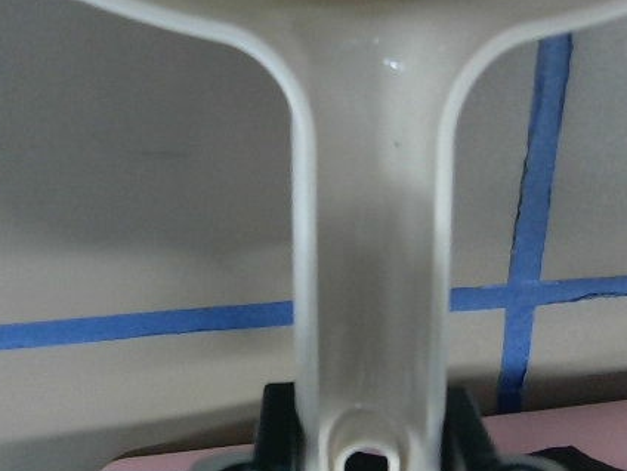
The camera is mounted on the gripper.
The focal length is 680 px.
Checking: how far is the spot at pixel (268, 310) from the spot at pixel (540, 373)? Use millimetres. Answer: 98 millimetres
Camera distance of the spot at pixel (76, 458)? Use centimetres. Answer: 23.3 centimetres
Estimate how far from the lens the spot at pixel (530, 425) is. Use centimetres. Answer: 23.4 centimetres
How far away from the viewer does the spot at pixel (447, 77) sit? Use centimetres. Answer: 14.0 centimetres
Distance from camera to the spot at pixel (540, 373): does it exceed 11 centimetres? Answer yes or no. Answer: yes
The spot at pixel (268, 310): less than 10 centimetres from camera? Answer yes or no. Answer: no
